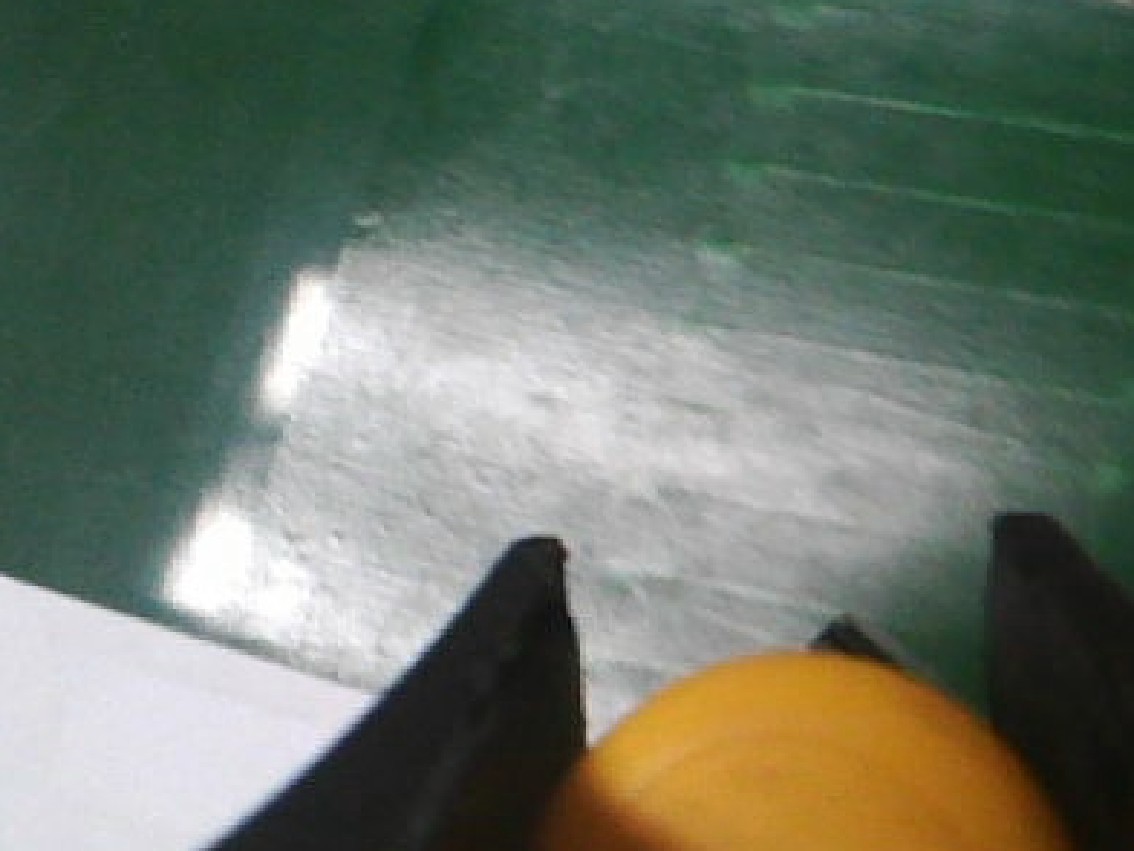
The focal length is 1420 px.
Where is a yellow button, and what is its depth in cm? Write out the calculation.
Position in the image: (797, 812)
Opposite edges: (549, 814), (1051, 814)
Span in the image = 1051 - 549 = 502 px
Real span ~ 3.3 cm
Distance = focal length * real span / span in the image = 1420 * 3.3 / 502 = 9.3 cm
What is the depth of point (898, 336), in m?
0.236
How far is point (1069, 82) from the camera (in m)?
0.238
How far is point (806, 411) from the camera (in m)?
0.236
